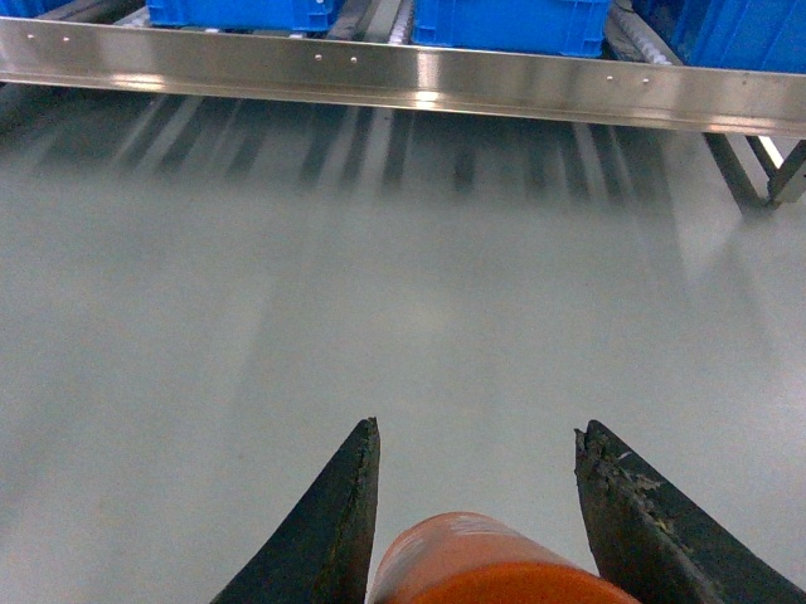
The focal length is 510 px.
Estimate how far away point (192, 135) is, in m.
1.27
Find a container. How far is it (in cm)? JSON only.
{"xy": [567, 28], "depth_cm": 81.4}
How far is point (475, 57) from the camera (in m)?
0.80
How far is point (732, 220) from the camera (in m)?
1.13
